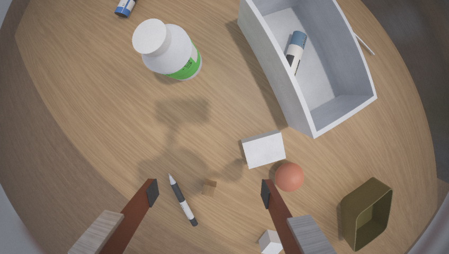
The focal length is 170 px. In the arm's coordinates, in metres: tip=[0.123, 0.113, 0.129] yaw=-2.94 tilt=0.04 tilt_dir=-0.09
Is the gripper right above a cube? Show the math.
Cube: pixel (209, 188)
Spot straight below the gripper: (214, 158)
Error right in the picture ≈ -0.007 m
Error up in the picture ≈ -0.040 m
Picture right, in the arm's axes = (cos(yaw), sin(yaw)) = (cos(-2.94), sin(-2.94)) = (-0.980, -0.200)
Picture up, in the arm's axes = (-sin(yaw), cos(yaw)) = (0.200, -0.980)
Move = error right × picture right + error up × picture up = -0.007 × (-0.980, -0.200) + (-0.040) × (0.200, -0.980) = (-0.001, 0.041) m
New position = tip + move = (0.123, 0.113) + (-0.001, 0.041) = (0.122, 0.154) m
Distance to move = √((-0.001)² + 0.041²) = 0.041 m
Lined up (within 0.02 m)? 0.041 ≥ 0.02, so no
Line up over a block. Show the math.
Block: pixel (263, 148)
Spot straight below the gripper: (214, 158)
Error right in the picture ≈ 0.066 m
Error up in the picture ≈ 0.019 m
Picture right, in the arm's axes = (cos(yaw), sin(yaw)) = (cos(-2.94), sin(-2.94)) = (-0.980, -0.200)
Picture up, in the arm's axes = (-sin(yaw), cos(yaw)) = (0.200, -0.980)
Move = error right × picture right + error up × picture up = 0.066 × (-0.980, -0.200) + 0.019 × (0.200, -0.980) = (-0.061, -0.032) m
New position = tip + move = (0.123, 0.113) + (-0.061, -0.032) = (0.062, 0.081) m
Distance to move = √((-0.061)² + (-0.032)²) = 0.069 m
Lined up before moving (within 0.02 m)? 0.069 ≥ 0.02, so no
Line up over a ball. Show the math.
Ball: pixel (289, 177)
Spot straight below the gripper: (214, 158)
Error right in the picture ≈ 0.099 m
Error up in the picture ≈ -0.015 m
Picture right, in the arm's axes = (cos(yaw), sin(yaw)) = (cos(-2.94), sin(-2.94)) = (-0.980, -0.200)
Picture up, in the arm's axes = (-sin(yaw), cos(yaw)) = (0.200, -0.980)
Move = error right × picture right + error up × picture up = 0.099 × (-0.980, -0.200) + (-0.015) × (0.200, -0.980) = (-0.100, -0.005) m
New position = tip + move = (0.123, 0.113) + (-0.100, -0.005) = (0.023, 0.108) m
Distance to move = √((-0.100)² + (-0.005)²) = 0.100 m
Lined up before moving (within 0.02 m)? 0.100 ≥ 0.02, so no
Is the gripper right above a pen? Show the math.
Pen: pixel (182, 201)
Spot straight below the gripper: (214, 158)
Error right in the picture ≈ -0.053 m
Error up in the picture ≈ -0.073 m
Picture right, in the arm's axes = (cos(yaw), sin(yaw)) = (cos(-2.94), sin(-2.94)) = (-0.980, -0.200)
Picture up, in the arm's axes = (-sin(yaw), cos(yaw)) = (0.200, -0.980)
Move = error right × picture right + error up × picture up = -0.053 × (-0.980, -0.200) + (-0.073) × (0.200, -0.980) = (0.037, 0.082) m
New position = tip + move = (0.123, 0.113) + (0.037, 0.082) = (0.160, 0.195) m
Distance to move = √(0.037² + 0.082²) = 0.090 m
Lined up (within 0.02 m)? 0.090 ≥ 0.02, so no
